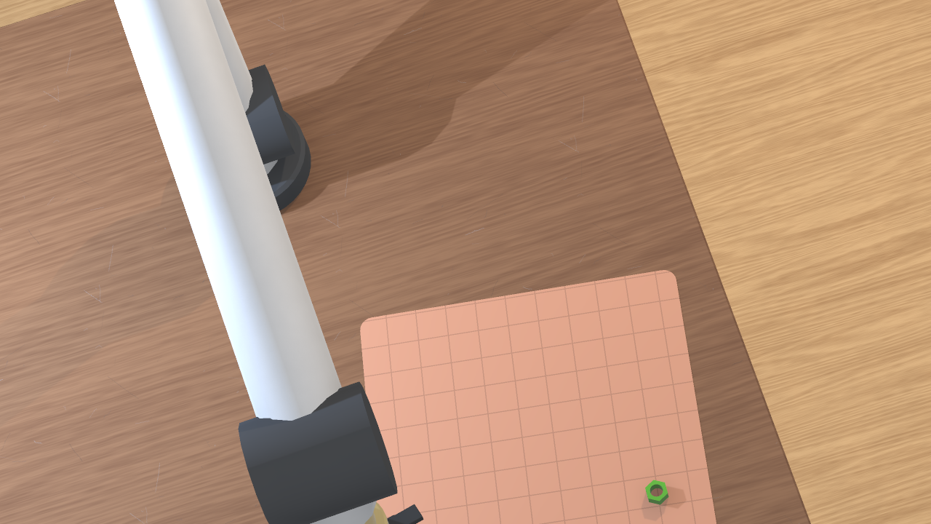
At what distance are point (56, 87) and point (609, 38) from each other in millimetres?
607

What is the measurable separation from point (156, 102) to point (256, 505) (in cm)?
47.4

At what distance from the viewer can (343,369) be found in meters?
2.196

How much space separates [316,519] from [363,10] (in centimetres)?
76.8

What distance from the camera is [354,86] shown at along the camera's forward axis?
2.347m

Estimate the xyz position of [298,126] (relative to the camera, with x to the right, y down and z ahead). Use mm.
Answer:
(-174, -141, 2296)

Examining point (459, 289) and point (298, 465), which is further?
point (459, 289)

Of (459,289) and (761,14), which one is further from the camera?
(761,14)

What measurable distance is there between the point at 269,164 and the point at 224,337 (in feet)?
0.605

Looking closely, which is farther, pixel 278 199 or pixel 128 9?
pixel 278 199

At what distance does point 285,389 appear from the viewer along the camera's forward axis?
5.834ft

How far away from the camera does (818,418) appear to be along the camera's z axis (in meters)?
2.946

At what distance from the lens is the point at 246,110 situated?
7.194ft

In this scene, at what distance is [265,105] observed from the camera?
7.194ft

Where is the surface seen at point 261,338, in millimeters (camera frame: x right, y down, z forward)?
(-166, 62, 1789)

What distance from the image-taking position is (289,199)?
2.284 metres

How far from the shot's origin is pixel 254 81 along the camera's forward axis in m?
2.203
